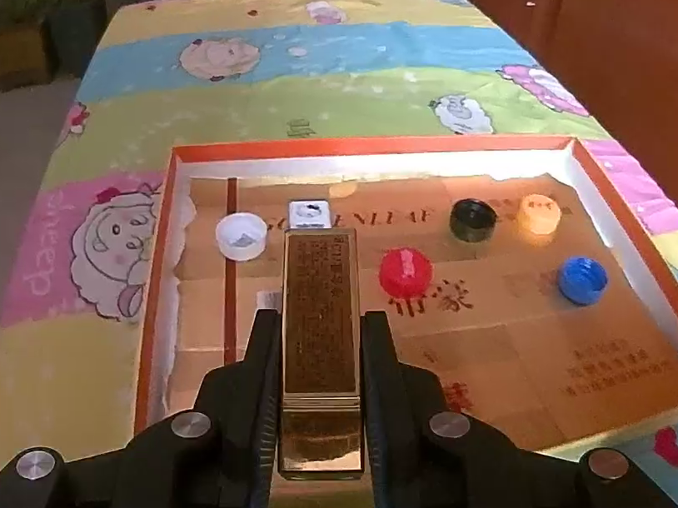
Operator: After a horizontal flip of the picture, which one should I tell a viewer is the rightmost, the pale orange cap seen at (540, 213) or the white cap seen at (241, 234)?
(a) the pale orange cap (b) the white cap
Robot: b
Operator: Which sits closer to the frame's right border: the blue cap seen at (583, 280) or the red cap seen at (405, 271)?
(a) the blue cap (b) the red cap
Robot: a
Operator: If a vertical line swept across the image from left to right, which would it hit last: the black cap seen at (471, 219) or the white cap seen at (241, 234)?
(a) the black cap (b) the white cap
Robot: a
